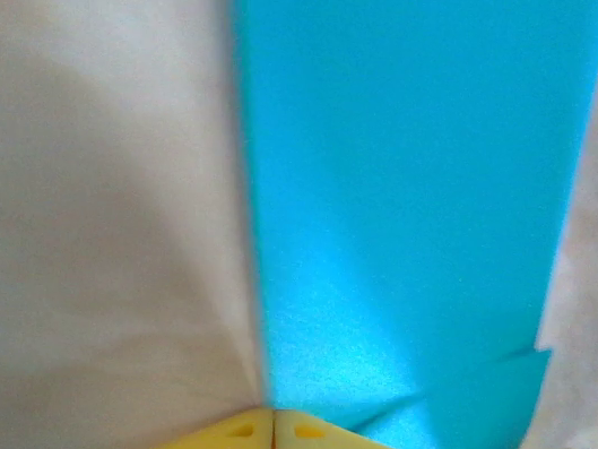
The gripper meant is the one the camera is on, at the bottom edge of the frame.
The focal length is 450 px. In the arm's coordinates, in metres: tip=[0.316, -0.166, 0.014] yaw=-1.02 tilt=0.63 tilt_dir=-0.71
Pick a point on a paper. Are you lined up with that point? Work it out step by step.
Paper: pixel (403, 219)
Spot straight below the gripper: (269, 426)
Offset right in the image ≈ 0.036 m
Offset up in the image ≈ 0.041 m
Image right, in the arm's axes = (cos(yaw), sin(yaw)) = (cos(-1.02), sin(-1.02)) = (0.523, -0.852)
Image up, in the arm's axes = (-sin(yaw), cos(yaw)) = (0.852, 0.523)
Move = offset right · image right + offset up · image up = 0.036 · (0.523, -0.852) + 0.041 · (0.852, 0.523) = (0.054, -0.009) m
Target = tip + move = (0.316, -0.166) + (0.054, -0.009) = (0.370, -0.175) m
Distance to move = √(0.054² + (-0.009)²) = 0.055 m
Lined up (within 0.02 m)? 0.055 ≥ 0.02, so no
